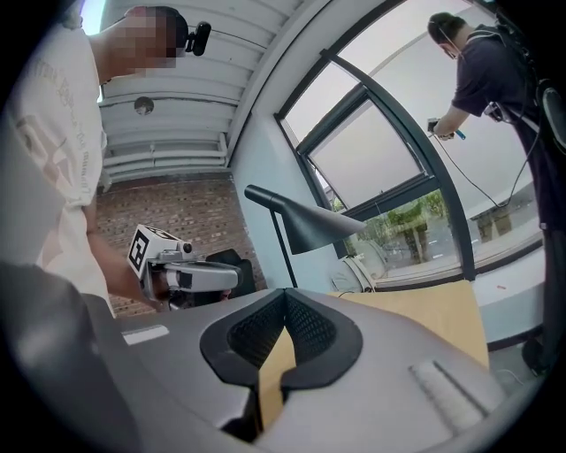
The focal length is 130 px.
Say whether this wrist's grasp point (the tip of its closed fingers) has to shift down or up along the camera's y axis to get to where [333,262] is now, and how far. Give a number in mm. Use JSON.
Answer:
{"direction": "down", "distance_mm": 296}

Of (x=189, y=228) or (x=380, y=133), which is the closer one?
(x=380, y=133)

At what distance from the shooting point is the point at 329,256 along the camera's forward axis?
3.604 feet

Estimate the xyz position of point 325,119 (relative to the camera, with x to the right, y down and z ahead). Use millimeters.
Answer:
(357, -899, 980)

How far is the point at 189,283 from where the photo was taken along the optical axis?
0.446ft

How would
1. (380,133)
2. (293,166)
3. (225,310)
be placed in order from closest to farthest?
(225,310), (380,133), (293,166)

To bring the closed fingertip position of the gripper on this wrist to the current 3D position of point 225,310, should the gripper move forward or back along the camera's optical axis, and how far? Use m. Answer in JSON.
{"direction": "back", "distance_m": 0.041}

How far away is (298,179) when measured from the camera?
4.037 feet

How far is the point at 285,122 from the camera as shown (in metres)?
1.445

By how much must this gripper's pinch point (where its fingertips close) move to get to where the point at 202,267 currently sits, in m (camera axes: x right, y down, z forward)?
(-0.103, 0.008, 0.051)

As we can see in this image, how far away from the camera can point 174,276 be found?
13.6 cm

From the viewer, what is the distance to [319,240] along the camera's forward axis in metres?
0.217

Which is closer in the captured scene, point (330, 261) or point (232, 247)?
point (330, 261)

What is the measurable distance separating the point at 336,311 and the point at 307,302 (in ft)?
0.071

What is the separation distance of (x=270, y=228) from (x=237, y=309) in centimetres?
145.7

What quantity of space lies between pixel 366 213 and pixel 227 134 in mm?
2122

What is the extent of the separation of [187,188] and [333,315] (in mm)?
2199

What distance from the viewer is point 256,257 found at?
6.288ft

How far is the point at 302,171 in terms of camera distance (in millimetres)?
1298

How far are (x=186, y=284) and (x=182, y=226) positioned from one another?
5.870ft

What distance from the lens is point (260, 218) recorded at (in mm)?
1651

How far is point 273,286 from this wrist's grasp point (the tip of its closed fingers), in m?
1.826

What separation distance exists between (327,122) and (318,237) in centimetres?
121.3

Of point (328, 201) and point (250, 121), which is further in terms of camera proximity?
point (250, 121)

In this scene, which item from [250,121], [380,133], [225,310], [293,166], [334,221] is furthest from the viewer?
[250,121]

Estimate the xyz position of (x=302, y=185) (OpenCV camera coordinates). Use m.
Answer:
(0.158, -0.347, 1.226)

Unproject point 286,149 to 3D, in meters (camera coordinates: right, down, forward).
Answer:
(0.009, -0.758, 1.302)
